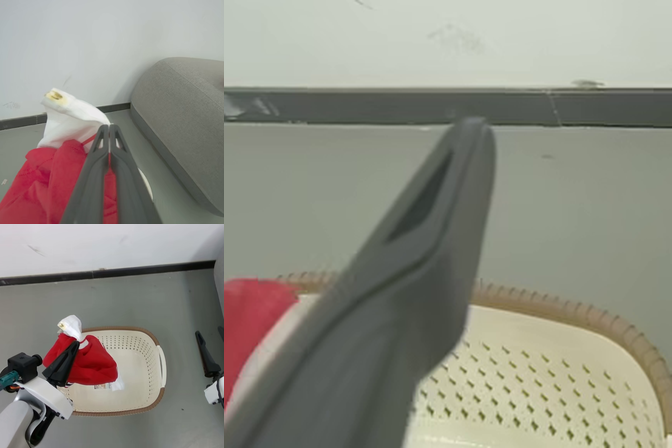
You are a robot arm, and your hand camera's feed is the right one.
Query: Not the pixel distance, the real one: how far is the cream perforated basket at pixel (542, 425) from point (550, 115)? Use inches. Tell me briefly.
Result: Just about 10.9 inches.
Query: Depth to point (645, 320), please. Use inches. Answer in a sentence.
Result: That's 21.0 inches.
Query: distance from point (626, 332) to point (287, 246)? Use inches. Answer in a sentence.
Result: The distance is about 15.3 inches.
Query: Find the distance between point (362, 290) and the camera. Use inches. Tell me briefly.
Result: 3.4 inches from the camera.
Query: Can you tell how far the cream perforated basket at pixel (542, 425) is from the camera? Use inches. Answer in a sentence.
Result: The cream perforated basket at pixel (542, 425) sits about 18.9 inches away.
